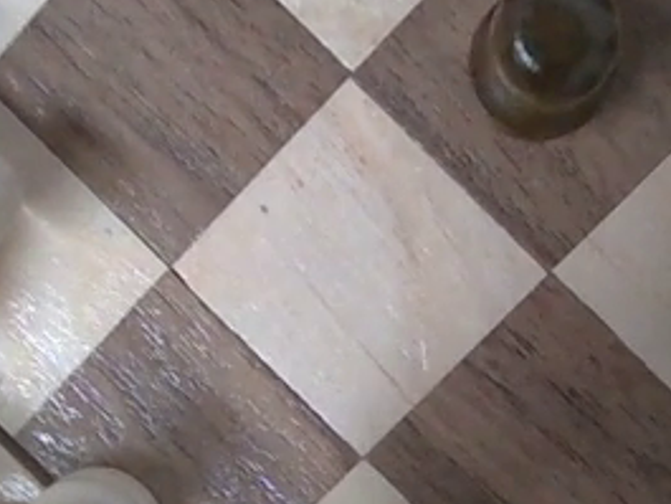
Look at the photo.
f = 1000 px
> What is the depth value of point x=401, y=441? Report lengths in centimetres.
11.1 centimetres
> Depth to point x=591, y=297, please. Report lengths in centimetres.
10.7 centimetres
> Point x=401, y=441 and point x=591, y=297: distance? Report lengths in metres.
0.027 metres
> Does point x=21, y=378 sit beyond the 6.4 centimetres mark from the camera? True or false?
true
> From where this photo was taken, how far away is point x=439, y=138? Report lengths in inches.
4.3 inches
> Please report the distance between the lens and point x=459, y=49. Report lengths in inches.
4.2 inches
